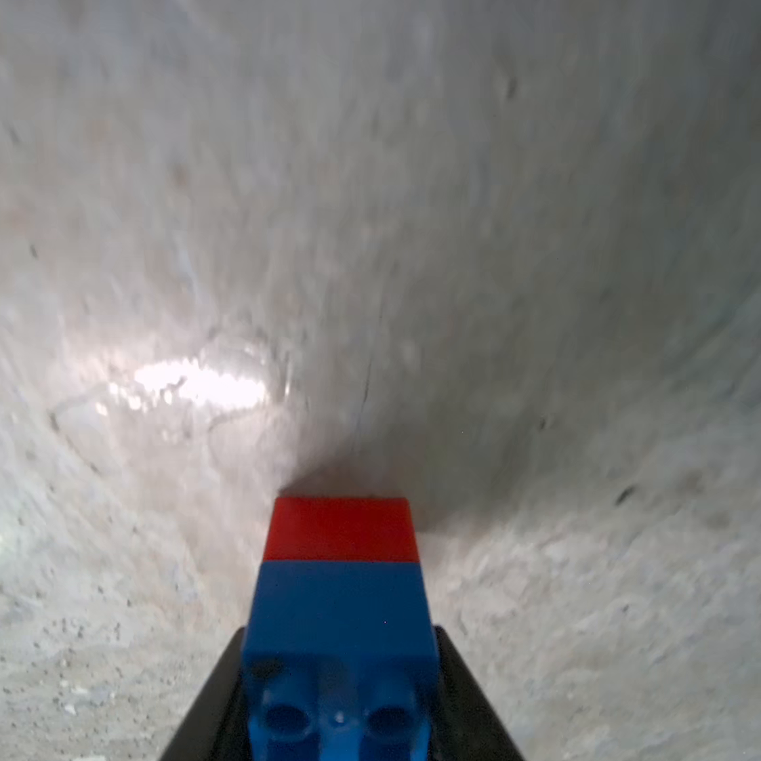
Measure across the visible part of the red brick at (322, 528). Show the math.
Real size ≈ 3.1 cm
Edge pixels: (269, 528), (413, 530)
Size in the image = √((413 − 269)² + (530 − 528)²) = 144 px
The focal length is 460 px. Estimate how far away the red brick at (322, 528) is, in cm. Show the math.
Depth = focal length × real size ÷ size in the image = 460 × 3.1 ÷ 144 = 9.9 cm
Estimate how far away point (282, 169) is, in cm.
8.0
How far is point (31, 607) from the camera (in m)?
0.134
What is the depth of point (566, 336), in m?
0.092
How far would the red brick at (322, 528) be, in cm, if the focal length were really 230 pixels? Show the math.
Depth = focal length × real size ÷ size in the image = 230 × 3.1 ÷ 144 = 5.0 cm
